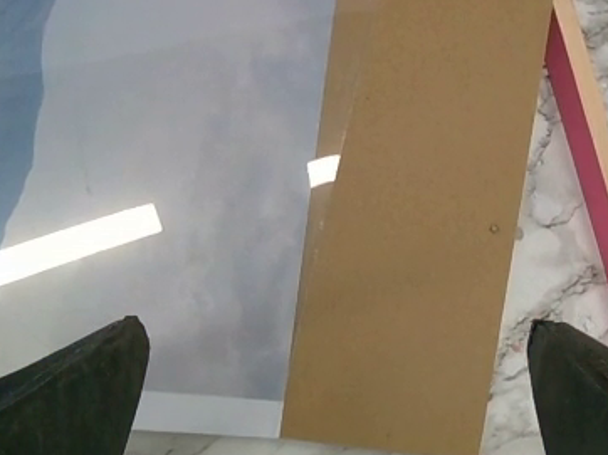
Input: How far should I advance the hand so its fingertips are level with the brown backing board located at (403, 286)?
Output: 116 mm
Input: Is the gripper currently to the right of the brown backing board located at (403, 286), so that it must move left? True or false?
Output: false
